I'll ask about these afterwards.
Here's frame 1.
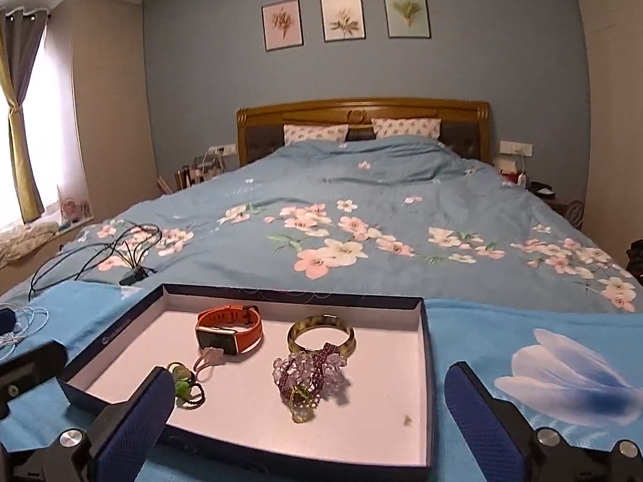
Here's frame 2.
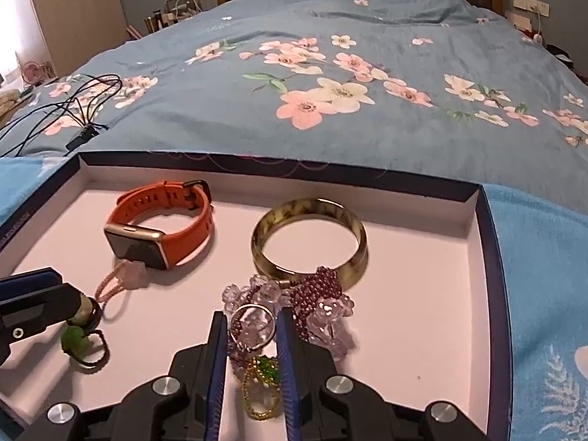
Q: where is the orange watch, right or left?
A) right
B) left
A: B
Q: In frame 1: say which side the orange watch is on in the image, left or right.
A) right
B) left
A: B
